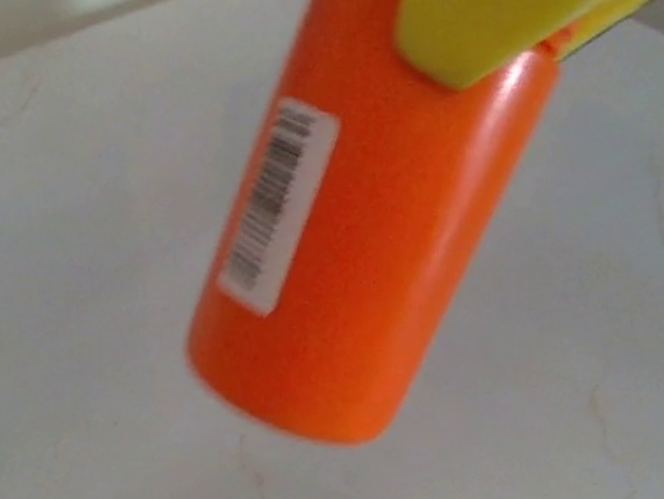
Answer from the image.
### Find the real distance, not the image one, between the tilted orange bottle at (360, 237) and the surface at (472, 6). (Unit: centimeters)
About 4.3cm apart.

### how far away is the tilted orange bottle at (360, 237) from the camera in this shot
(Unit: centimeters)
12.8cm from the camera.

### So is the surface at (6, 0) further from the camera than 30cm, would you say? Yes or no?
Yes.

